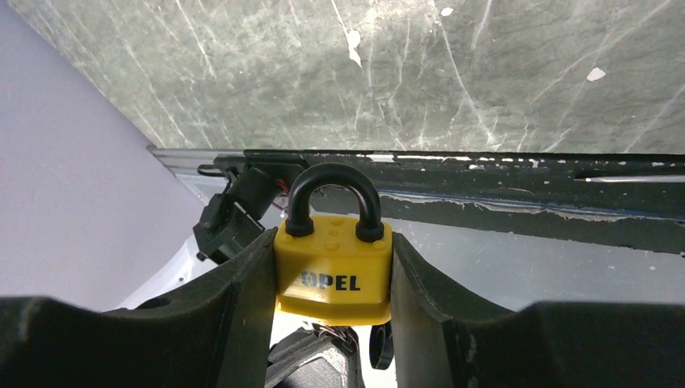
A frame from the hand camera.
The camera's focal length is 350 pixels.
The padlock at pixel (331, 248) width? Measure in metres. Around 0.042 metres, I'd say.
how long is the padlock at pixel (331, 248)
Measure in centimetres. 5.9 centimetres.
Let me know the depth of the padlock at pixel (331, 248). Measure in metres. 0.123 metres, roughly.
